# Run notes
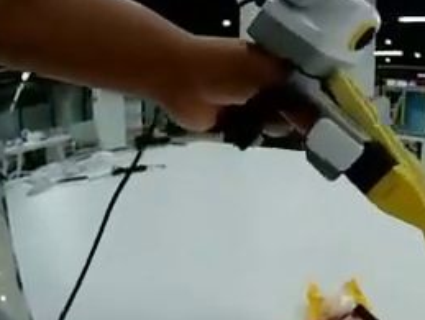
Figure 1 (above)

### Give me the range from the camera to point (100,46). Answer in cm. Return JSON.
{"value_cm": 22.7}

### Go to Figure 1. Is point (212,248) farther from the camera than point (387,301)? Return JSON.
{"value": true}

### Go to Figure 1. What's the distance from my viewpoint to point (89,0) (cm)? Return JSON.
{"value_cm": 22.1}

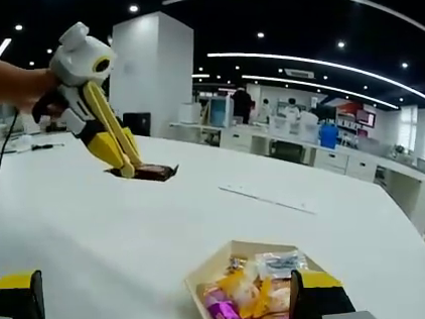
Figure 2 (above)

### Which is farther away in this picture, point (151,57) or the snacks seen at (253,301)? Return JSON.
{"value": "point (151,57)"}

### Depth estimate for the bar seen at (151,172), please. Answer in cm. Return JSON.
{"value_cm": 24.4}

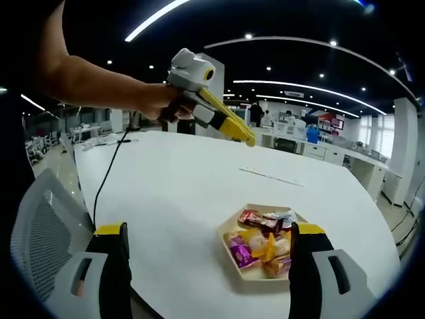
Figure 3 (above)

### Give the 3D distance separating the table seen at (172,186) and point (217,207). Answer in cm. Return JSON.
{"value_cm": 17.4}

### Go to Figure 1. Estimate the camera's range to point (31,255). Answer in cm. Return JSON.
{"value_cm": 58.0}

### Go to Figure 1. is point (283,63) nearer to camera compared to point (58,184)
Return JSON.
{"value": true}

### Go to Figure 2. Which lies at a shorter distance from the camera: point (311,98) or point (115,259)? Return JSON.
{"value": "point (115,259)"}

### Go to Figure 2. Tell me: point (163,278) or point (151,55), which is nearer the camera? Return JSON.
{"value": "point (163,278)"}

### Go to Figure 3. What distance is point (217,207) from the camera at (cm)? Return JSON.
{"value_cm": 35.2}

